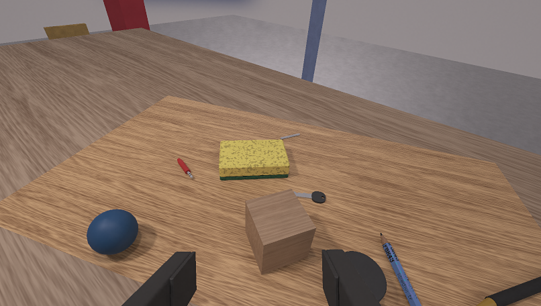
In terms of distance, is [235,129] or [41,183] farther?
[235,129]

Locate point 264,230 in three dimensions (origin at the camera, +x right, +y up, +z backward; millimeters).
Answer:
(-5, -69, -214)

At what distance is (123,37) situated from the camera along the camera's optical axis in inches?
34.18

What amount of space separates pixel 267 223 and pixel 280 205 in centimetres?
2.6

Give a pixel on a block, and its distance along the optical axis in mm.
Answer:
(278, 229), 215 mm

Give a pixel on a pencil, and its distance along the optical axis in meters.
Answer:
(402,277), 0.232 meters

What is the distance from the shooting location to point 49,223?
264 millimetres

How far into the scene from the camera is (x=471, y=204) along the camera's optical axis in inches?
12.80

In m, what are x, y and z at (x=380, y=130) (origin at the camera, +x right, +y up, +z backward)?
(0.211, 0.043, -0.464)

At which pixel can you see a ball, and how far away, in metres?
[112,231], 0.219 metres

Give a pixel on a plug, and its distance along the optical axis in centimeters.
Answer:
[184,167], 33.7 centimeters

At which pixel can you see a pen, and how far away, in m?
[516, 293], 0.225 m

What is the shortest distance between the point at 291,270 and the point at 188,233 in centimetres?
11.8

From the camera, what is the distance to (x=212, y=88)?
0.571 meters

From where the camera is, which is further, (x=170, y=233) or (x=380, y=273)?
(x=170, y=233)

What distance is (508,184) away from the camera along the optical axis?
0.361m

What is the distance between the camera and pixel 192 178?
331 mm

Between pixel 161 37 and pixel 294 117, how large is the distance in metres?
0.724

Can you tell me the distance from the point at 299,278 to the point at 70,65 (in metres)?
0.766

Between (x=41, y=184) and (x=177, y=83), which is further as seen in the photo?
(x=177, y=83)

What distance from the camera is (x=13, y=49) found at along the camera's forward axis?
2.290 ft

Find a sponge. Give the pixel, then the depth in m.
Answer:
(253, 160), 0.331 m

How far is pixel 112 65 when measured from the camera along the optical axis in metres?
0.648
